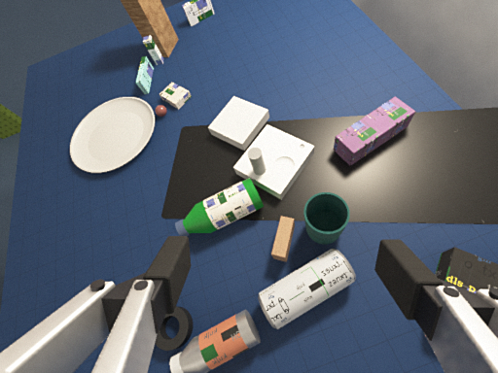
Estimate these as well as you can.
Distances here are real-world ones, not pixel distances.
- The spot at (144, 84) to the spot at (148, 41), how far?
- 0.107 metres.
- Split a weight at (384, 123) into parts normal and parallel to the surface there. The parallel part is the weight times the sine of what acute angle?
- 1 degree.
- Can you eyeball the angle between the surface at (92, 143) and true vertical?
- 89 degrees.
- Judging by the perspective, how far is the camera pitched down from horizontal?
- 62 degrees.
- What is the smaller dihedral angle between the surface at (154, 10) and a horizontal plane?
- 90 degrees.
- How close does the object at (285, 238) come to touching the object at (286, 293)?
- 0.022 metres.
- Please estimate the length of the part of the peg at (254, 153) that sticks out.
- 0.056 metres.
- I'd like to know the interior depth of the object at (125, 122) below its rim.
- 0.014 metres.
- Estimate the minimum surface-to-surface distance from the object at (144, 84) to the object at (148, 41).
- 0.014 metres.
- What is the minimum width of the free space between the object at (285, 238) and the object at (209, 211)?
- 0.037 metres.
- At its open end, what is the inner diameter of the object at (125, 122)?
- 0.204 metres.
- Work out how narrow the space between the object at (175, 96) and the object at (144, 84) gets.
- 0.050 metres.
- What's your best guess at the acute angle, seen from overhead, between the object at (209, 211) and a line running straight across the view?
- 24 degrees.
